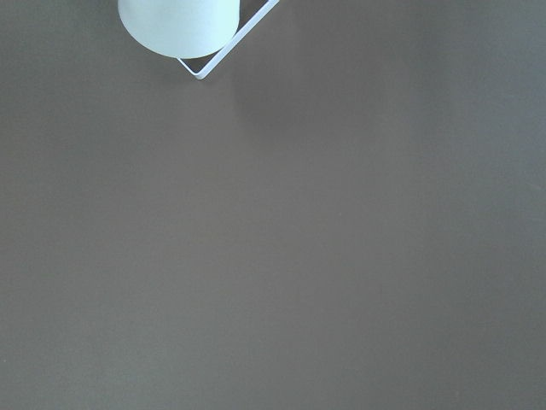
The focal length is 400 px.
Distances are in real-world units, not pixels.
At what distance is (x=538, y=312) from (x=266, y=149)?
0.253 metres

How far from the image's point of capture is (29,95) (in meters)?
0.309

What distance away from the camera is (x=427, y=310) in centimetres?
31.5

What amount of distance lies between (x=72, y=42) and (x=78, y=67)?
2.0 centimetres

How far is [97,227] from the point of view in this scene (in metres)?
0.314

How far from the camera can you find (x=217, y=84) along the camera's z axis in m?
0.305

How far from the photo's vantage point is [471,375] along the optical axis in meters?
0.320

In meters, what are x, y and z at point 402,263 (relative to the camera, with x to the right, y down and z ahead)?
(0.102, 0.044, 0.313)

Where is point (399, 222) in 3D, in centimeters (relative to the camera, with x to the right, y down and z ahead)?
(9.9, 1.2, 31.1)

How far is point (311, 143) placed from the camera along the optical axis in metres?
0.307

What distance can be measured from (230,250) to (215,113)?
10.8 cm

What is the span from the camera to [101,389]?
32.2cm

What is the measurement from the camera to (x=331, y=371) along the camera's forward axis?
31.7 centimetres

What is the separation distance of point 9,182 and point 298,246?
9.21 inches

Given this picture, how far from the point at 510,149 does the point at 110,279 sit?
0.331 metres

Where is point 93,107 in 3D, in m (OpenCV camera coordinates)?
(-0.140, -0.078, 0.308)

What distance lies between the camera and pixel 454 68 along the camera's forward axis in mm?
305

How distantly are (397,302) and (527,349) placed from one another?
0.370ft
